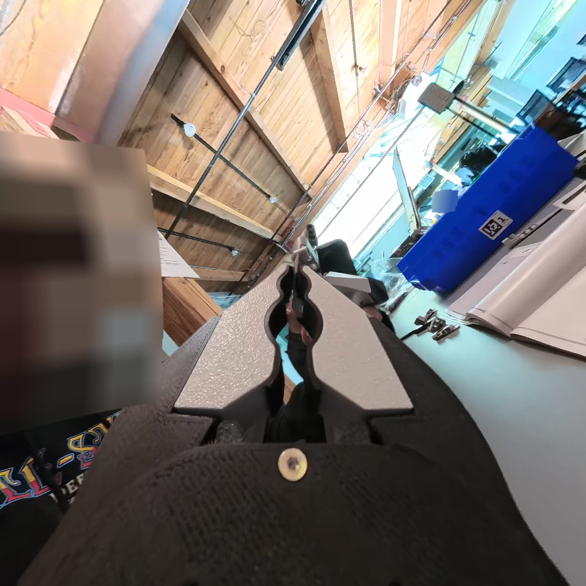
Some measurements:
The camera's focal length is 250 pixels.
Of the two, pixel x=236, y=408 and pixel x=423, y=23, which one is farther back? pixel x=423, y=23
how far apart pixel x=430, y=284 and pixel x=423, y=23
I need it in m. 6.40m
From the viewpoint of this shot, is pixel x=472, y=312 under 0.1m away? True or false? false
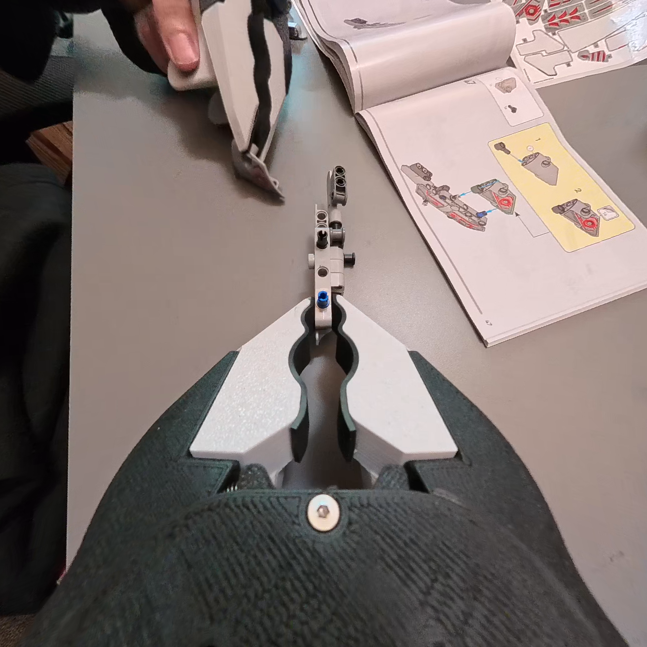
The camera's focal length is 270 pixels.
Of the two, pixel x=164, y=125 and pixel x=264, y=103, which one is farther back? pixel x=164, y=125
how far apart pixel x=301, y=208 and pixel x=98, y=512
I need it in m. 0.18m
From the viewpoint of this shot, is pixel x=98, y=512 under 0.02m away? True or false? false
